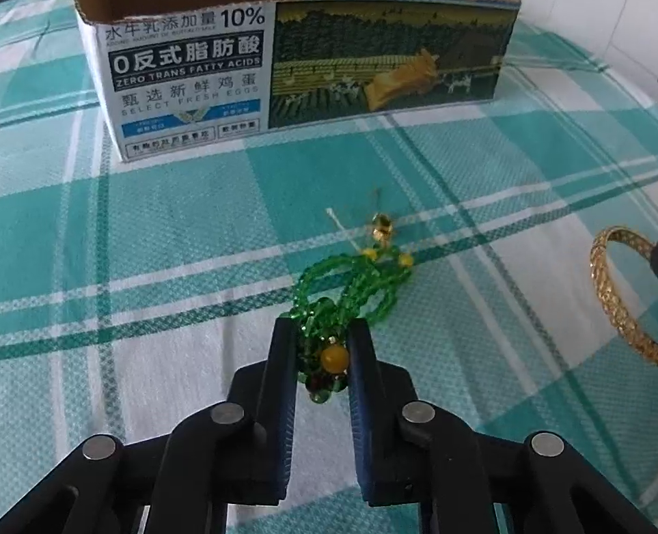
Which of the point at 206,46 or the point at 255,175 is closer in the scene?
the point at 206,46

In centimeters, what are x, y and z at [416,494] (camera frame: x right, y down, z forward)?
(1.7, 4.4, 7.1)

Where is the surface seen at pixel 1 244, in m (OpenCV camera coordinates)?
(-0.157, -0.006, 0.159)

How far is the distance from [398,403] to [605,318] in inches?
6.03

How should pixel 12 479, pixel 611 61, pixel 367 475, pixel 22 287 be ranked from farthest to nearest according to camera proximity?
pixel 611 61 → pixel 22 287 → pixel 12 479 → pixel 367 475

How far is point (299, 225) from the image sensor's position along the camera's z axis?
0.192 meters

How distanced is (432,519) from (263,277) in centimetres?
12.7

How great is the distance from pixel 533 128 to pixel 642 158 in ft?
0.406

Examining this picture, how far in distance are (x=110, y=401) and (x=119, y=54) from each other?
147 mm

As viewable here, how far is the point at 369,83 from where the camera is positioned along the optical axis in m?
0.234

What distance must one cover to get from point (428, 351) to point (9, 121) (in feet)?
0.957

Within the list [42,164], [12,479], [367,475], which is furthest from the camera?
[42,164]

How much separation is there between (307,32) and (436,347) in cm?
16.1

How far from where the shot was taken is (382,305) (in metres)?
0.167

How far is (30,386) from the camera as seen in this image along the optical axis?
0.125 meters

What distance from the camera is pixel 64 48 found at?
28.5cm

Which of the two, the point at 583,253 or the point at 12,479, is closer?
the point at 12,479

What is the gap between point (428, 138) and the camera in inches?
9.81

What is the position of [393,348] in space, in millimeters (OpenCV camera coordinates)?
(25, 32, 160)

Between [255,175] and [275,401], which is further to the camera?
[255,175]

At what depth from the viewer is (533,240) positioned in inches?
8.09

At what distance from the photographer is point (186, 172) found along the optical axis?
0.205 meters

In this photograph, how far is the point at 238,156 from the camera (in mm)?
218
